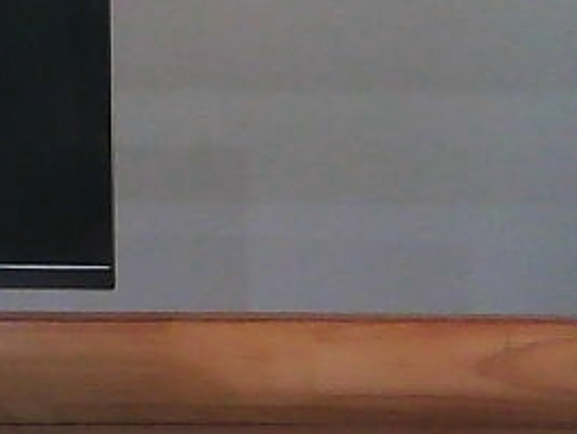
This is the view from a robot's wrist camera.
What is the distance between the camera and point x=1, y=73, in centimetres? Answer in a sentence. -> Relative to the camera, point x=1, y=73 sits at a depth of 56.9 cm.
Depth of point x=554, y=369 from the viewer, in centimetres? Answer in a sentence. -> Looking through the camera, point x=554, y=369 is about 81.5 cm away.
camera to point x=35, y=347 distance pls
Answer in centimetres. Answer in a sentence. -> The distance from the camera to point x=35, y=347 is 78.3 cm.
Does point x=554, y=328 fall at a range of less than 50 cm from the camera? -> nope
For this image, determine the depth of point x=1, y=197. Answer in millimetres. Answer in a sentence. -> The z-distance from the camera to point x=1, y=197 is 578 mm.
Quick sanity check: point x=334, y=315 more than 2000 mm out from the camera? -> nope
